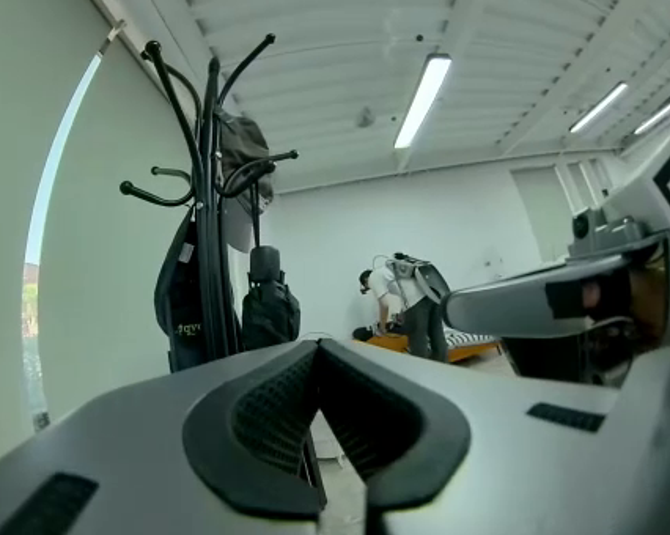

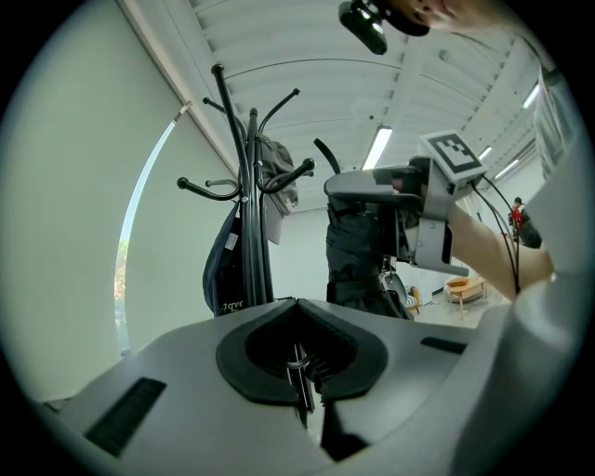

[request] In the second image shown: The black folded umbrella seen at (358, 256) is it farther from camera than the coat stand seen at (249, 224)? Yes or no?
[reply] no
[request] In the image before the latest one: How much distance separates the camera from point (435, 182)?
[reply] Depth: 334.4 centimetres.
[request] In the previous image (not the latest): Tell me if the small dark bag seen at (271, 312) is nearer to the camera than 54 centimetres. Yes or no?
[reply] yes
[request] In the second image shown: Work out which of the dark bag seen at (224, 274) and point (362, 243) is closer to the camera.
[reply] Point (362, 243) is the nearer one.
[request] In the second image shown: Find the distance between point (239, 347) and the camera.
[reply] I'd estimate 5.0 centimetres.
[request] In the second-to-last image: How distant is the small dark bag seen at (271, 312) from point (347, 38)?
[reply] Straight line: 195.4 centimetres.
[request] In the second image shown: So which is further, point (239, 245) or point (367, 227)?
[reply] Point (239, 245) is further away.
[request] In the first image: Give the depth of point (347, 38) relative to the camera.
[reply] It's 124.3 centimetres away.
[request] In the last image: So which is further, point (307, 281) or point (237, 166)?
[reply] Point (307, 281) sits farther back.
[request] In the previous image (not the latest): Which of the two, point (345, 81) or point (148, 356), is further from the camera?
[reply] Looks like point (345, 81).
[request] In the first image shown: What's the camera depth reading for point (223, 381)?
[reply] Roughly 7.3 centimetres from the viewpoint.
